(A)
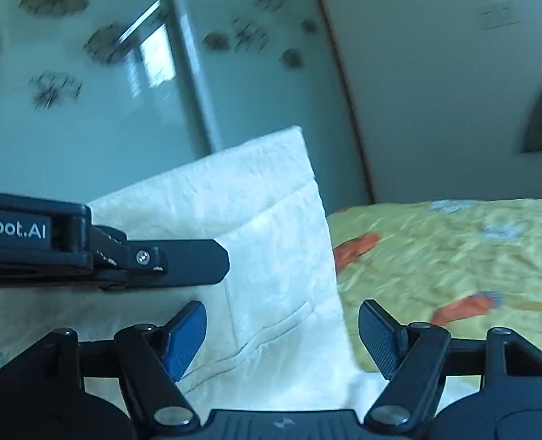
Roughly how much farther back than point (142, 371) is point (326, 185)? 55.4 in
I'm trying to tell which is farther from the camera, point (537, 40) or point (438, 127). Point (438, 127)
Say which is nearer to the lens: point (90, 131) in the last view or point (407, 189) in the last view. Point (90, 131) in the last view
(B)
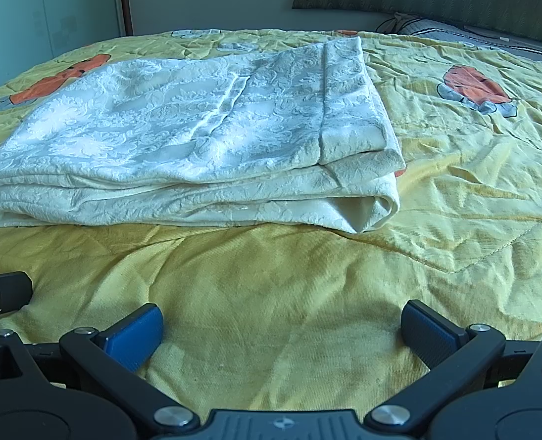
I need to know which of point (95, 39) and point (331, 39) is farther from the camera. Point (95, 39)
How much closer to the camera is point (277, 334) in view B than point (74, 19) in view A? 26.0 in
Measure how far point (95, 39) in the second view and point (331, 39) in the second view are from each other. 43.0 in
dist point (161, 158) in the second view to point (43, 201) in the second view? 2.8 in
